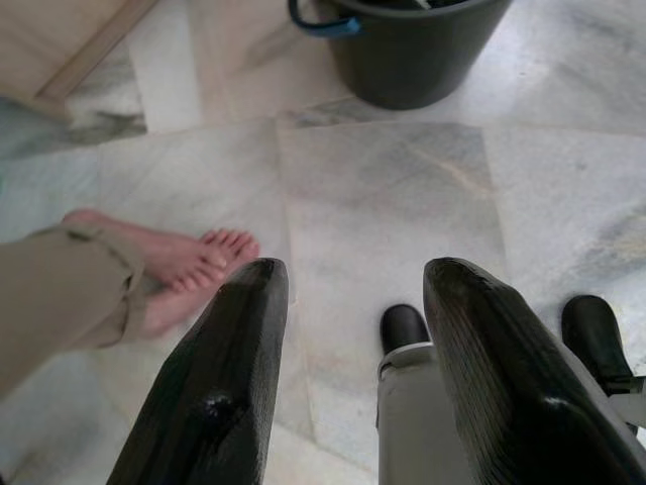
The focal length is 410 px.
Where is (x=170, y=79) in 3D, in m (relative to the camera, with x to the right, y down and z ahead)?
(-0.283, -0.304, 0.751)

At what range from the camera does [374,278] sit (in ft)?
2.12

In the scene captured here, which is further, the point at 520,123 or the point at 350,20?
the point at 520,123

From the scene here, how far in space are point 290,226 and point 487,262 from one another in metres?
0.31

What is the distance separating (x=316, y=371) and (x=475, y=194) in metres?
0.37

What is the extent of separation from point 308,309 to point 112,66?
595mm

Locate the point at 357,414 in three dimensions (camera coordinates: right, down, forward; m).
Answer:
(0.051, 0.260, 0.632)

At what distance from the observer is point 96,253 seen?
42.3cm

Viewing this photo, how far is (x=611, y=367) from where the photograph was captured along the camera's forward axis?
1.793 feet

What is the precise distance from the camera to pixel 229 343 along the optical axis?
63 millimetres

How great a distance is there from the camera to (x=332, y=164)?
0.68 meters

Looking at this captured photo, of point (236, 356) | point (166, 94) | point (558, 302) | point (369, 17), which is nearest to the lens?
point (236, 356)

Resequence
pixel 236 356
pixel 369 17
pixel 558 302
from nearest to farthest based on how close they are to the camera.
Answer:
pixel 236 356 < pixel 369 17 < pixel 558 302

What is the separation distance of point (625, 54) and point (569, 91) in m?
0.10

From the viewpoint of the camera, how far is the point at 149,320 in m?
0.60

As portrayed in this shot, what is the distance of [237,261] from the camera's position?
0.67m

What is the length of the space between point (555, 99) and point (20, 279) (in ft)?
2.38

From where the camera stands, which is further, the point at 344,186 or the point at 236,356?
the point at 344,186

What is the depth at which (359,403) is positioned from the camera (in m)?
0.63

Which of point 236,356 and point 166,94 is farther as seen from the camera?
point 166,94

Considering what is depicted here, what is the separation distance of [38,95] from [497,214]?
808 millimetres

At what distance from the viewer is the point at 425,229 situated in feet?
2.11

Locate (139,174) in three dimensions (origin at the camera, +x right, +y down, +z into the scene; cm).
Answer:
(-33.6, -12.9, 74.6)
